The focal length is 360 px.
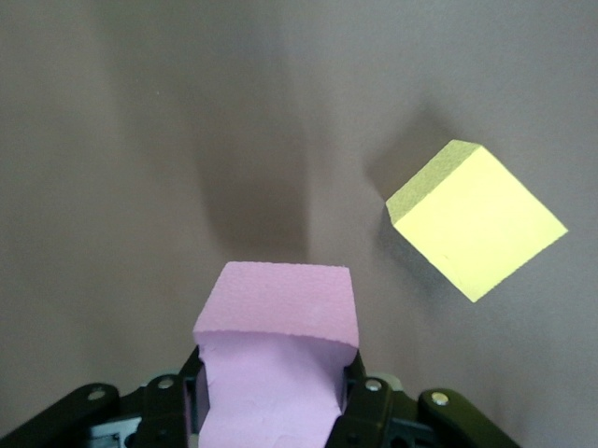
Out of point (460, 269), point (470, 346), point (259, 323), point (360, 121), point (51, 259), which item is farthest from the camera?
point (51, 259)

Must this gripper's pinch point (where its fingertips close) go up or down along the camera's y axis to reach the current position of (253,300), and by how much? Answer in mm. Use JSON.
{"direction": "up", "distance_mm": 34}

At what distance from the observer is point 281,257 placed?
273 millimetres

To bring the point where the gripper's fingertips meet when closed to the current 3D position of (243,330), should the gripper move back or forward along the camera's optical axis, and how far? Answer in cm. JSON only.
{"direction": "back", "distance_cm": 4.1}

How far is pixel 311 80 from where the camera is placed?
236 millimetres

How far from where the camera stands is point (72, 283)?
1.013ft

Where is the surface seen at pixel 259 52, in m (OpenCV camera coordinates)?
(-0.028, -0.115, 0.236)

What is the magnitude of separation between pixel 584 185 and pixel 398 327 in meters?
0.155

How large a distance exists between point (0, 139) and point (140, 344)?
199mm

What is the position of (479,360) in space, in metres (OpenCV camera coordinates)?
(0.134, 0.100, 0.271)

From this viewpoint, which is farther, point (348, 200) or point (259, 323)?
point (348, 200)

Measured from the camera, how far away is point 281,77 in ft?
0.782

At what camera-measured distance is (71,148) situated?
0.275m

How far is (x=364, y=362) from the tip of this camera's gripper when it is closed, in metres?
0.144

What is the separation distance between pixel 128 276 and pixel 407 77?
260 mm

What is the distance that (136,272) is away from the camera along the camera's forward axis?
296 millimetres

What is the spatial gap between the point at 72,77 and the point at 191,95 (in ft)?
0.298

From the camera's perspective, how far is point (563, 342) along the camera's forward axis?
257 millimetres

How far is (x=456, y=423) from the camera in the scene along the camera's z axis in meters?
0.096

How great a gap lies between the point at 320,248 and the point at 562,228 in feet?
0.480

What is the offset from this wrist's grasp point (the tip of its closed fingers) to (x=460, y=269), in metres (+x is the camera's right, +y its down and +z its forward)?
(0.097, -0.040, 0.033)

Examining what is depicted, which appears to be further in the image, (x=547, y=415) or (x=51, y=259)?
(x=51, y=259)

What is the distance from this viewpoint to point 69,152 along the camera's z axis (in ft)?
0.904

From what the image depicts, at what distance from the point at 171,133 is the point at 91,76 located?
0.230 feet

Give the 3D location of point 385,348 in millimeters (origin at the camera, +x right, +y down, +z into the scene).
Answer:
(65, 94, 280)

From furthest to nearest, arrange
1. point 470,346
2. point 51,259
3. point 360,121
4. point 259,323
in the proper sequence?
point 51,259 → point 470,346 → point 360,121 → point 259,323

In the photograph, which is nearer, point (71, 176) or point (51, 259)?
point (71, 176)
